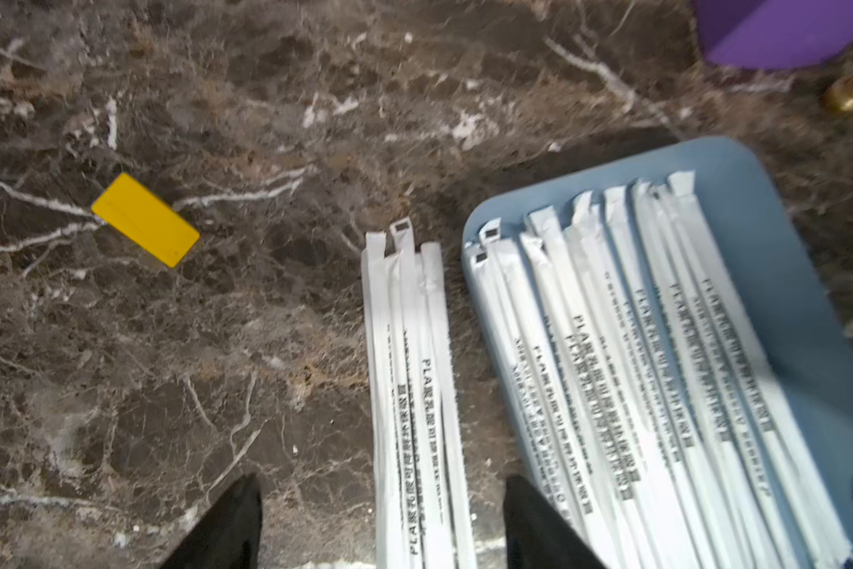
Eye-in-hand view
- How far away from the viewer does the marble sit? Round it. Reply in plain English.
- Looking through the camera, the marble is about 29 cm away.
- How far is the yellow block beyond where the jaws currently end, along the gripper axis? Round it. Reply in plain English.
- Moving straight along its axis, the tool tip reaches the level of the yellow block after 17 cm.
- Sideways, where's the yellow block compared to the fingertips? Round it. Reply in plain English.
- The lateral offset of the yellow block from the gripper fingertips is 15 cm to the left.
